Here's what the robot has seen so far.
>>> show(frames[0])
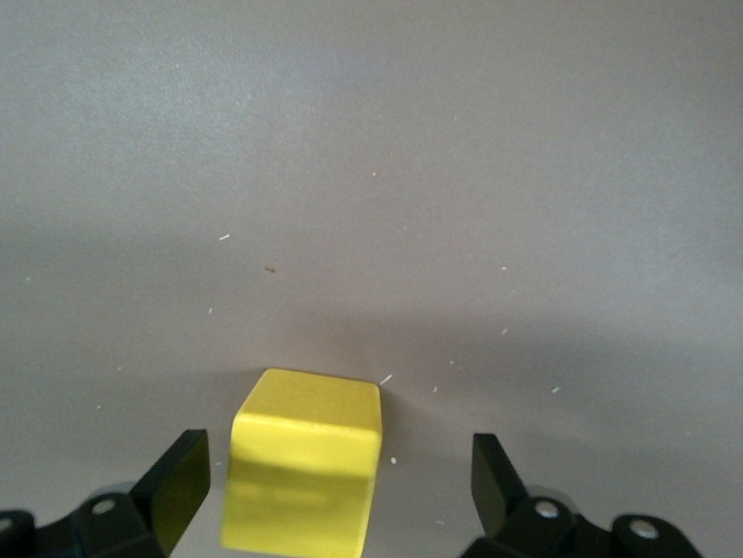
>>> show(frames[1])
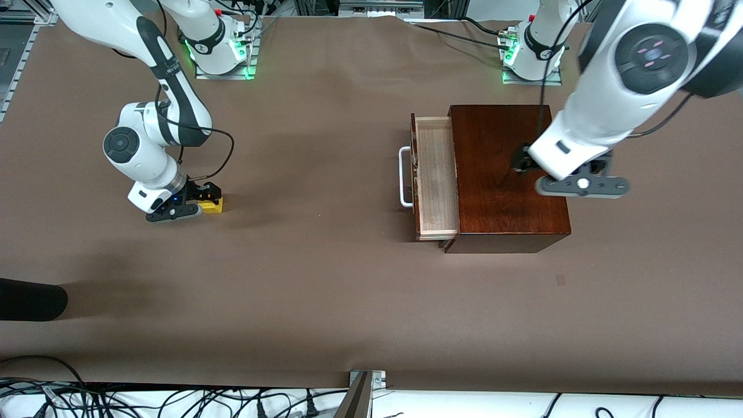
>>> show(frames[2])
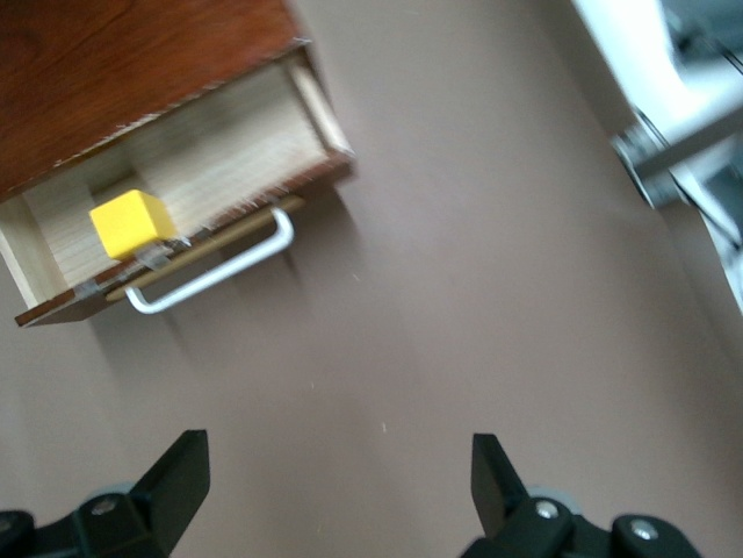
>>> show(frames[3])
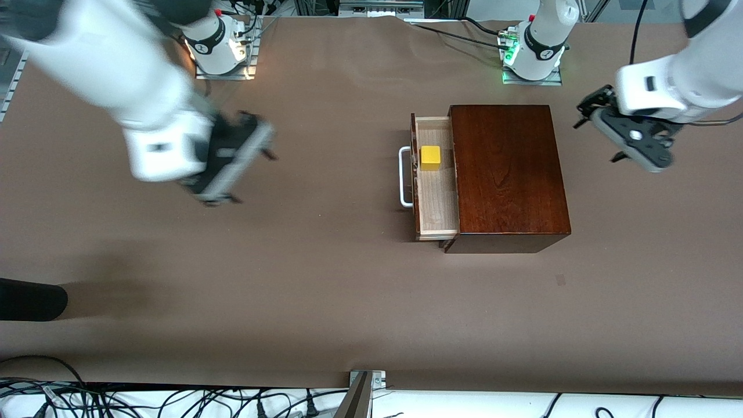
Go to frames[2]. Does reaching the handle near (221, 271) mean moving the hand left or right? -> left
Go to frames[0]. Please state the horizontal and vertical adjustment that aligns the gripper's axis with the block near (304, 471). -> 1.2 cm left and 0.1 cm down
